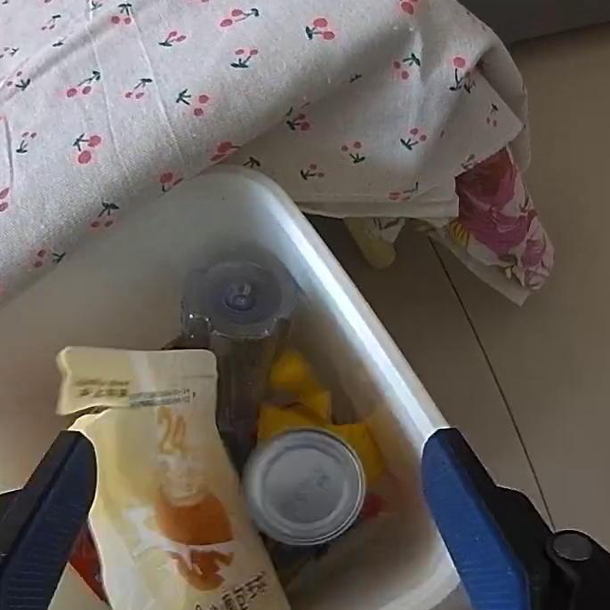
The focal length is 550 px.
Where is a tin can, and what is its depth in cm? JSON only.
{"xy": [303, 483], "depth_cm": 26.3}
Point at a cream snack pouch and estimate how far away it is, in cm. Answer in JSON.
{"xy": [190, 579], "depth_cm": 21.1}
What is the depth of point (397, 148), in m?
0.262
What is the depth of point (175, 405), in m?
0.236
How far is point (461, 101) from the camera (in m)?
0.261
